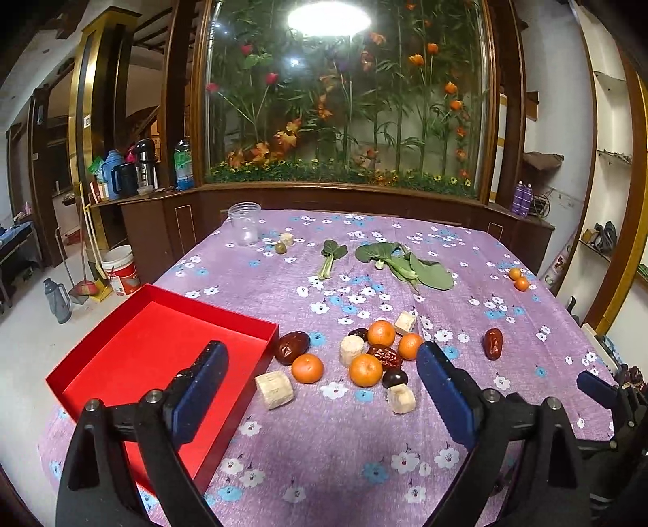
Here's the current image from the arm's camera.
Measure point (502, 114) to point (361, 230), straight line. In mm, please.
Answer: 1535
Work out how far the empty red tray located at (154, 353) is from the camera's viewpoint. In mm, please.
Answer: 254
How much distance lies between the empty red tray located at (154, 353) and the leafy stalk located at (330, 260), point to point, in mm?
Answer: 358
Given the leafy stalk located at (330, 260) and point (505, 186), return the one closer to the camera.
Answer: leafy stalk located at (330, 260)
